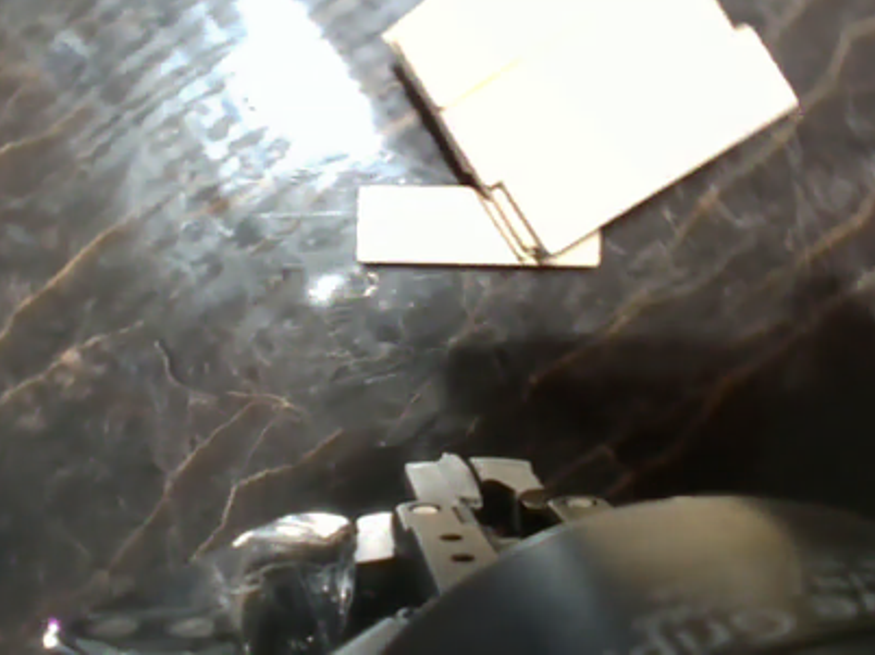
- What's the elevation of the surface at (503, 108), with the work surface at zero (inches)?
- It's 3 in up.
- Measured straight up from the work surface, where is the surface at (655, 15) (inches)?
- Its height is 3 in.
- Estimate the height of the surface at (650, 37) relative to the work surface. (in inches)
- Its height is 3 in.
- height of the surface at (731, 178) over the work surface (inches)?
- Its height is 0 in.
